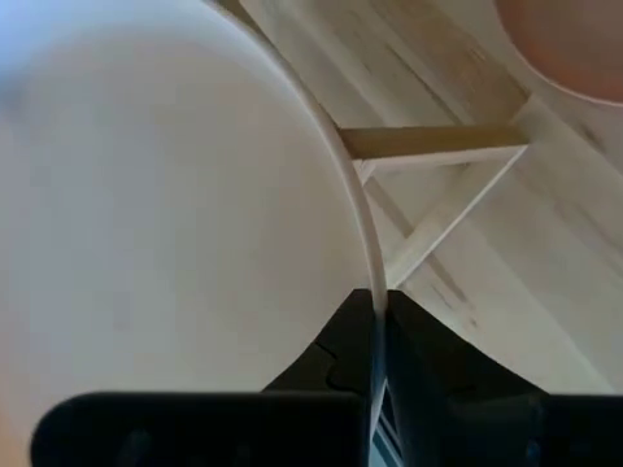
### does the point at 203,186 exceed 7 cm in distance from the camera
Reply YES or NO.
YES

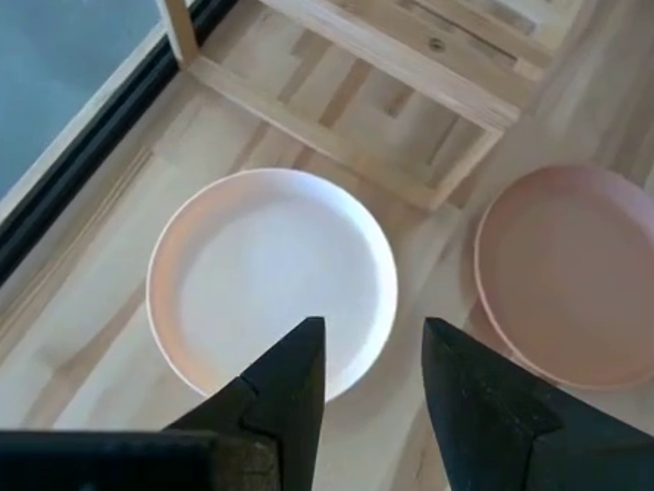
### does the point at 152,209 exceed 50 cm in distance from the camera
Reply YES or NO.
NO

